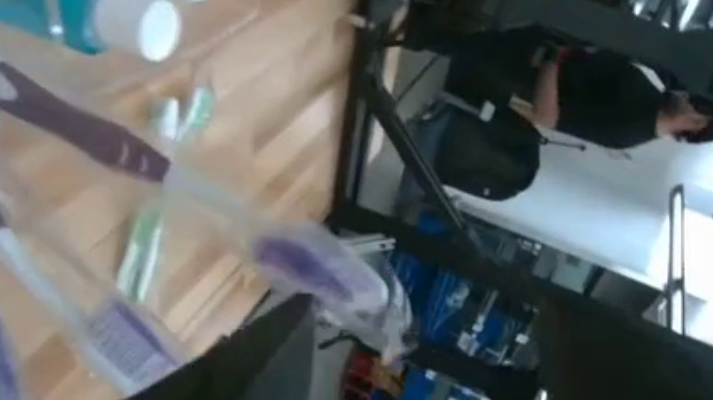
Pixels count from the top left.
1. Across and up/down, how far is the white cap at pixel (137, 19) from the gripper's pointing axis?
0.096 metres left and 0.057 metres up
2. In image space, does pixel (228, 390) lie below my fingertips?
yes
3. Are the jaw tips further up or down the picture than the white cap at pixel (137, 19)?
down
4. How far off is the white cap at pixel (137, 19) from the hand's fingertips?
around 0.153 metres
